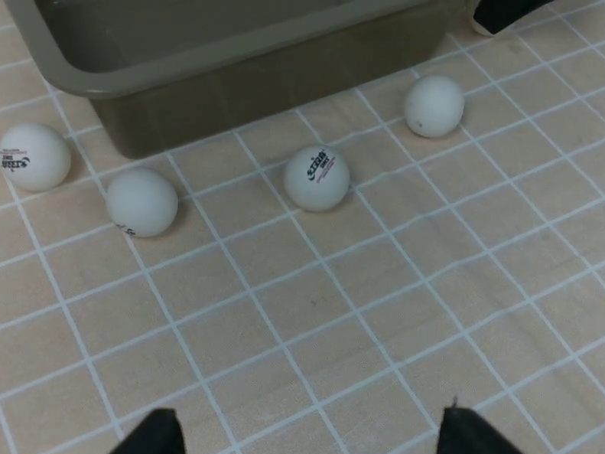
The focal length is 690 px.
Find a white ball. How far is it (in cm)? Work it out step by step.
Location: (37, 158)
Endpoints: (35, 124), (35, 191)
Size in pixels = 191 − 124 = 67 px
Actual size ≈ 3.9 cm
Distance from the camera = focal length × actual size / size in pixels = 690 × 3.9 / 67 = 40.2 cm
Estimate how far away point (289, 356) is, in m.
0.38
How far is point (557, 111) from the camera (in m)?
0.50
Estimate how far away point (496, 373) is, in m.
0.38
